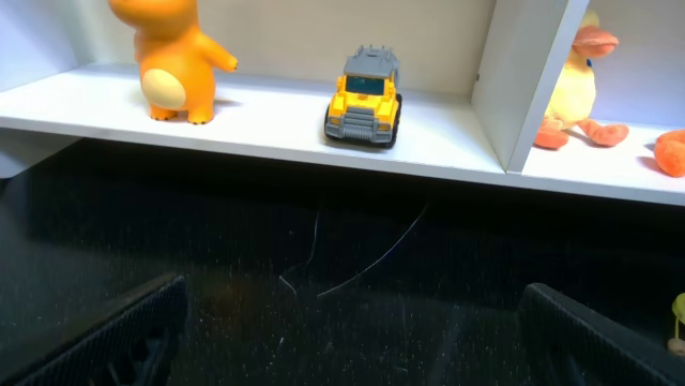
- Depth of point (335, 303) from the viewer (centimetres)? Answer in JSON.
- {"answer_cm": 28.0}
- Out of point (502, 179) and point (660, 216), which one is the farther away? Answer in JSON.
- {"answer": "point (660, 216)"}
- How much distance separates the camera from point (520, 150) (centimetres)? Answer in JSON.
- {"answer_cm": 27.7}
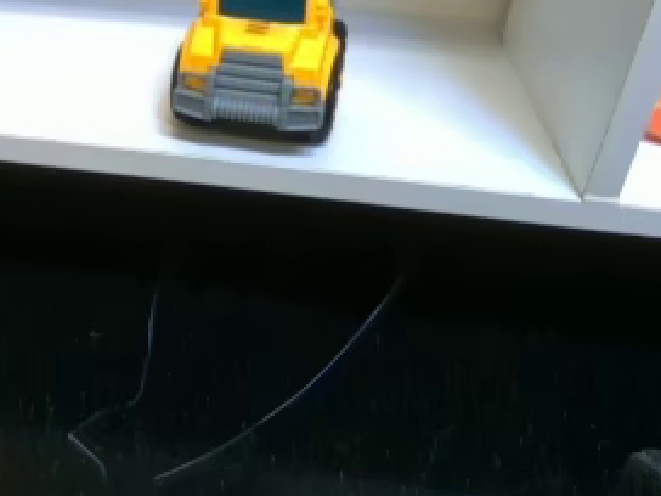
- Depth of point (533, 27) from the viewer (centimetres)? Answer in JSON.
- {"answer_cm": 39.5}
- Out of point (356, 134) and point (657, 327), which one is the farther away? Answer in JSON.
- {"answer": "point (657, 327)"}
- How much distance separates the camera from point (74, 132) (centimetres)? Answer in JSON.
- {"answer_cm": 29.8}
